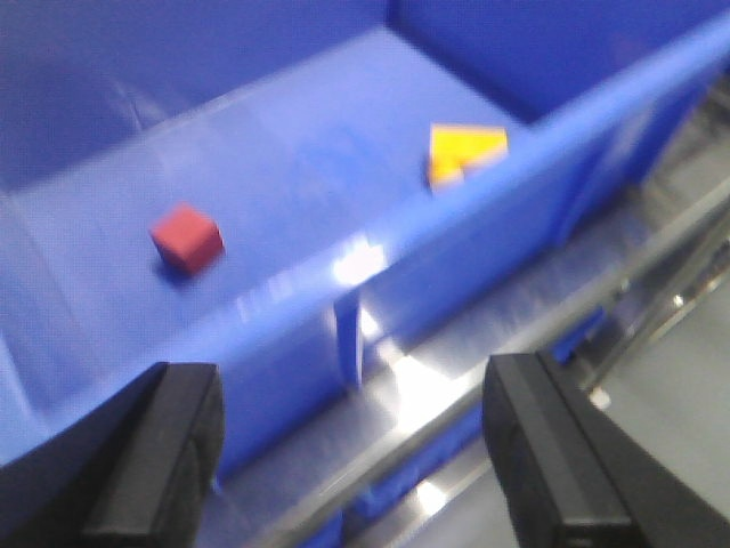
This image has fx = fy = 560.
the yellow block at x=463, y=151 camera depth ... 0.459 m
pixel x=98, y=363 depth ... 0.390 m
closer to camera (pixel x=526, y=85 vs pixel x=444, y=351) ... pixel x=444, y=351
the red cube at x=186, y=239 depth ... 0.407 m
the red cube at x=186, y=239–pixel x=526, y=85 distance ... 0.333 m
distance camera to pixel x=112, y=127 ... 0.496 m
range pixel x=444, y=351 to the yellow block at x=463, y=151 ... 0.171 m
